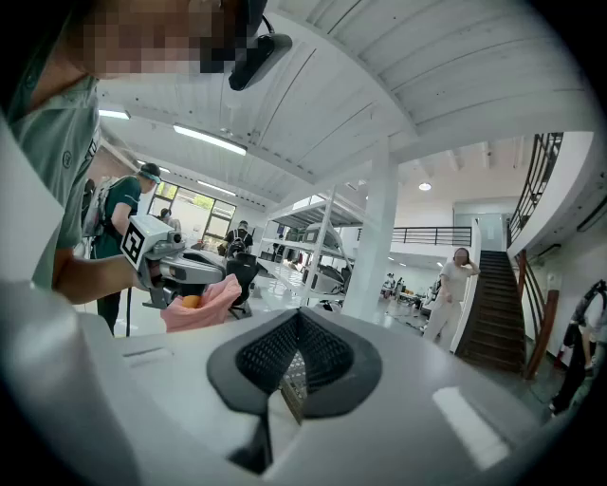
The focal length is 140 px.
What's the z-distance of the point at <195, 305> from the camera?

I'd estimate 1.24 meters.

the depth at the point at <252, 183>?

3.92 meters or so.

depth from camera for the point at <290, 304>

It's about 1.91 meters away.

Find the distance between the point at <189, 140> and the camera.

It's roughly 2.26 meters from the lens.

